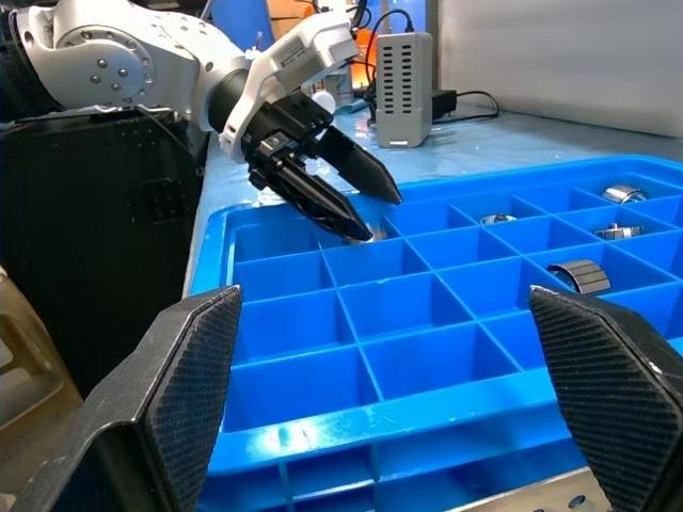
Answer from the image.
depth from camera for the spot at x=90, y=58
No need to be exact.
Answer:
258 mm
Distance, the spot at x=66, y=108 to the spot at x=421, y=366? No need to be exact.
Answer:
291 mm
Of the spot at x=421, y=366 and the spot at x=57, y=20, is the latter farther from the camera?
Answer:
yes
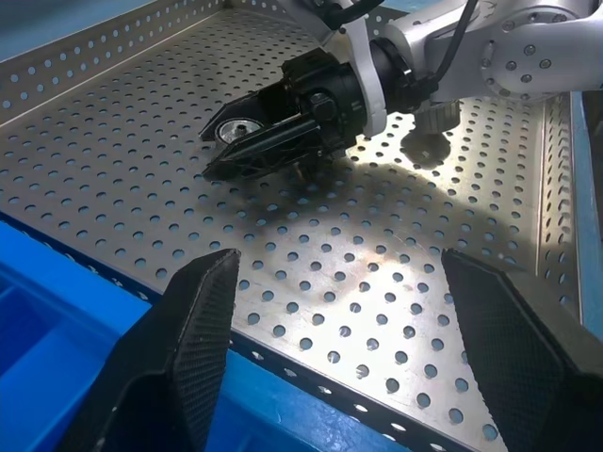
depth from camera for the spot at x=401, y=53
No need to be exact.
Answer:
236 mm
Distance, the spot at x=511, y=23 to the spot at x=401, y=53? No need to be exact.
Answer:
62 mm
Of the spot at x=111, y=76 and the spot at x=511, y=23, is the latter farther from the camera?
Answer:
no
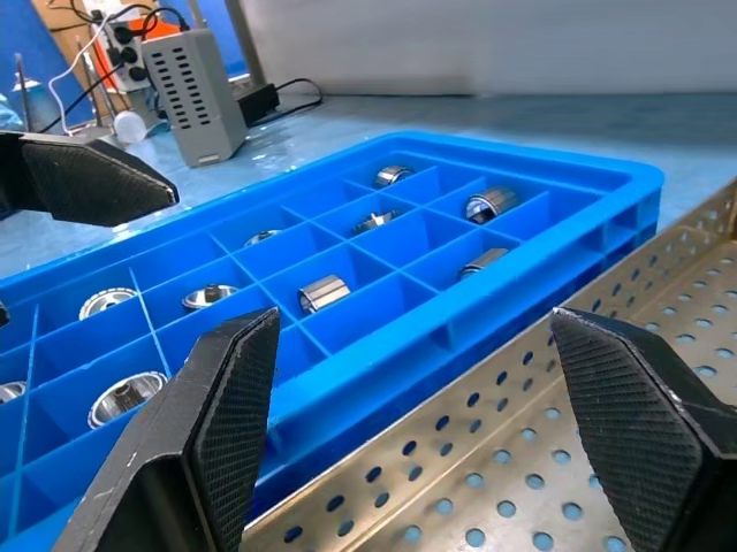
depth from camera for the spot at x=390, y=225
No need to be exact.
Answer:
272 mm
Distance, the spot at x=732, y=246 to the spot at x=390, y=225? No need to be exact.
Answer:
192 mm
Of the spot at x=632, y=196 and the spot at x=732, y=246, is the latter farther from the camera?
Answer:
yes
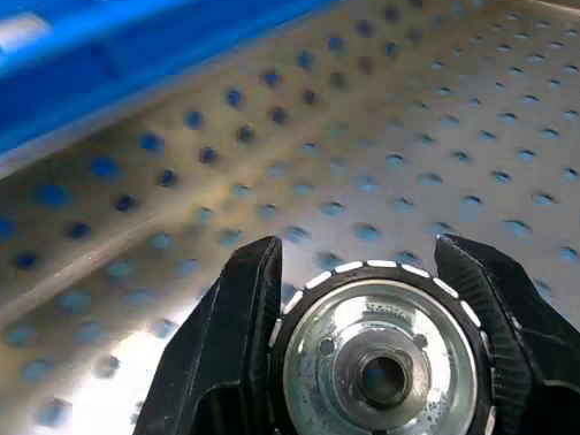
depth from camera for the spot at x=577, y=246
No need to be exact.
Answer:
127 mm
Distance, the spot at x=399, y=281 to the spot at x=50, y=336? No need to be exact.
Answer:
99 mm
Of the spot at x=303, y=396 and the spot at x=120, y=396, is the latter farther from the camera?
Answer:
yes
